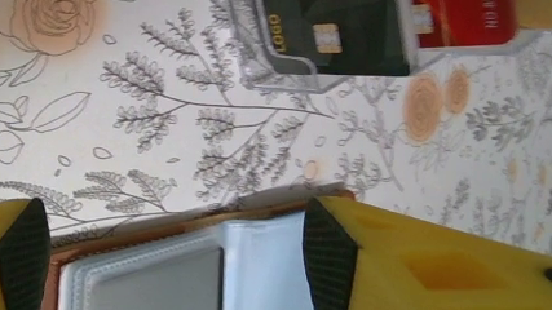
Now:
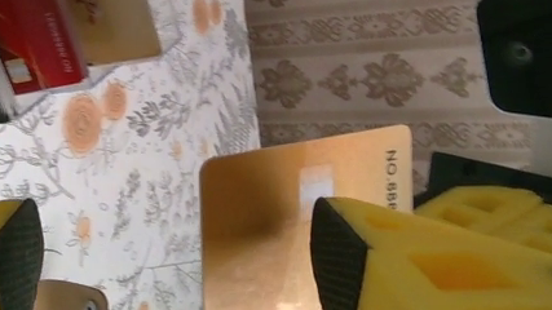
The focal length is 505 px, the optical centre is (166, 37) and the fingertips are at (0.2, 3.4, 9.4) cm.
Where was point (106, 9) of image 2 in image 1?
out of view
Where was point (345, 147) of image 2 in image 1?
out of view
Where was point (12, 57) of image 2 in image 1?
[415, 2]
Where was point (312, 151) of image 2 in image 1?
out of view
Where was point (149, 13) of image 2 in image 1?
out of view
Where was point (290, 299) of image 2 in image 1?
out of view
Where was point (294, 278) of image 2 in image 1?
out of view
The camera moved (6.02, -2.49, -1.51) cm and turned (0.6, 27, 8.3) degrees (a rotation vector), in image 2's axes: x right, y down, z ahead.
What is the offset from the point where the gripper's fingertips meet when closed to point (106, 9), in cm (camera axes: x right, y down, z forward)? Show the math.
In image 1: out of view, so can't triangulate
Estimated depth ≈ 22.1 cm
Right of the camera = (x - centre x) * depth / focal length = (106 - 166) * 22.1 / 505 = -2.6 cm
Down from the camera = (y - centre y) * depth / focal length = (9 - 37) * 22.1 / 505 = -1.2 cm
Offset = (right, down, depth) - fingertips = (-2.6, -1.2, 22.1) - (0.2, 3.4, 9.4) = (-2.8, -4.6, 12.7) cm
If I closed now, would that point be between the fingertips? no
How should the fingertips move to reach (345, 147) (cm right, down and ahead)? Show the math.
In image 1: out of view, so can't triangulate
Estimated depth ≈ 10.3 cm
Right of the camera = (x - centre x) * depth / focal length = (345 - 166) * 10.3 / 505 = 3.7 cm
Down from the camera = (y - centre y) * depth / focal length = (147 - 37) * 10.3 / 505 = 2.2 cm
Offset = (right, down, depth) - fingertips = (3.7, 2.2, 10.3) - (0.2, 3.4, 9.4) = (3.5, -1.2, 0.9) cm
If I closed now, would that point be between the fingertips? maybe
